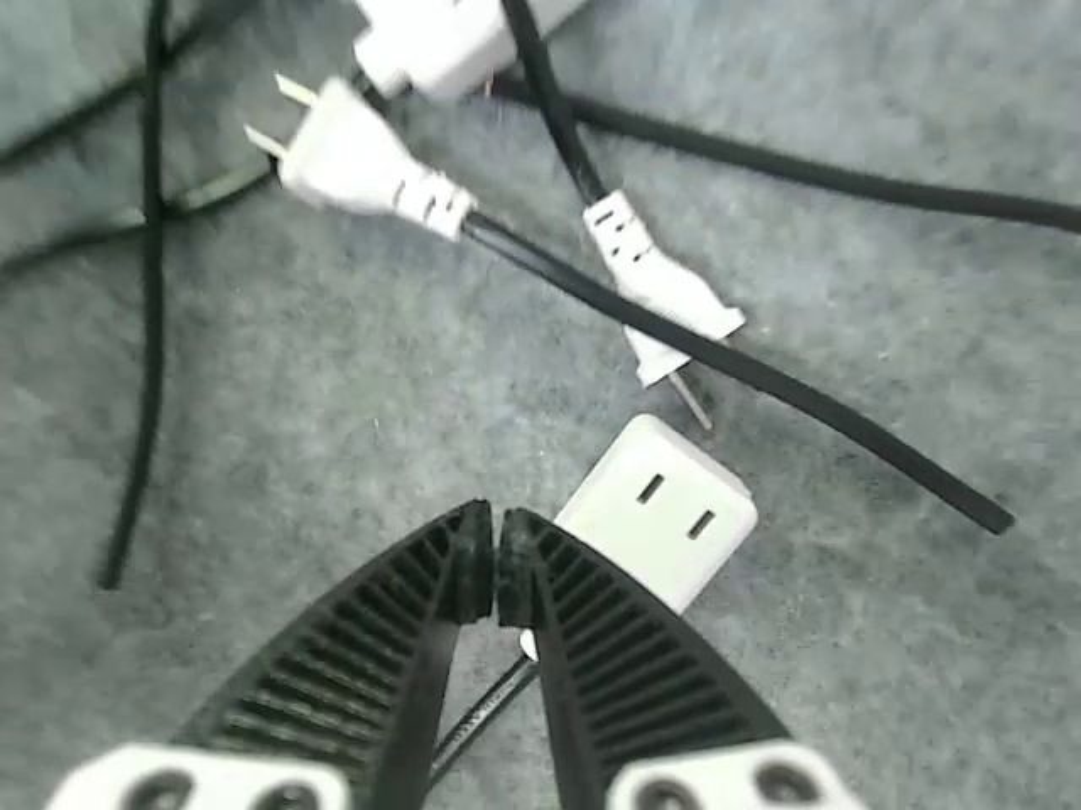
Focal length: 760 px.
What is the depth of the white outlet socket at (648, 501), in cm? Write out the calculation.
Real span ≈ 3.2 cm
Opposite edges: (596, 462), (726, 559)
Apparent span = √((726 - 596)² + (559 - 462)²) = 162 px
Depth = focal length × real span / apparent span = 760 × 3.2 / 162 = 15.0 cm
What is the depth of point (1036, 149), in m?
0.170
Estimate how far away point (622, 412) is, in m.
0.177
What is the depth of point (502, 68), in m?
0.169
